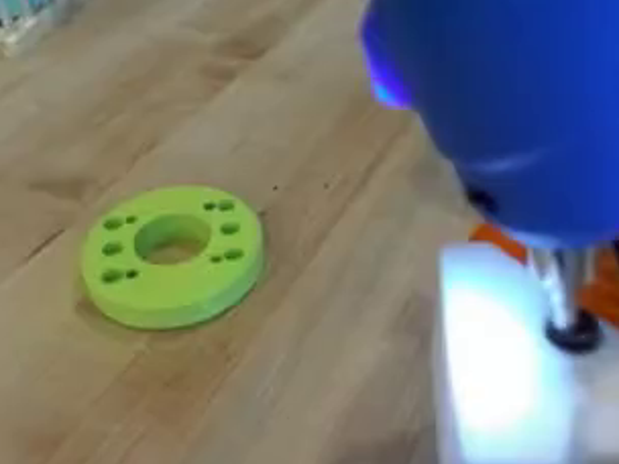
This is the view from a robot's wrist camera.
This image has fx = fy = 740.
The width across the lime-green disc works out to 8.9 centimeters.
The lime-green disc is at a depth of 39.5 centimeters.
